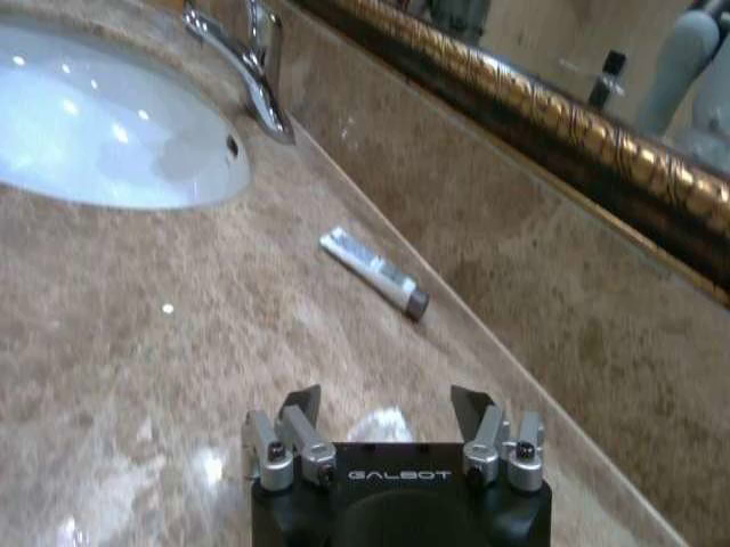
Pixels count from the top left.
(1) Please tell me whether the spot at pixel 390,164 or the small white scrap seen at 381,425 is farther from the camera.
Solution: the spot at pixel 390,164
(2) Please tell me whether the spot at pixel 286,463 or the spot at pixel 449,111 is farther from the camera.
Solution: the spot at pixel 449,111
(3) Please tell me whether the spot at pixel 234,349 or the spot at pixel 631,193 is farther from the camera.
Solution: the spot at pixel 631,193
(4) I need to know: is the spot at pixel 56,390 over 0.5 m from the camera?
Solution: nope
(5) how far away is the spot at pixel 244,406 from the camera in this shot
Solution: The depth is 0.216 m.
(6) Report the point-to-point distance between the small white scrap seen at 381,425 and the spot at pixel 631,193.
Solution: Approximately 0.236 m.
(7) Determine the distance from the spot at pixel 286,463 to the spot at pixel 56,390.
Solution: Looks like 0.141 m.
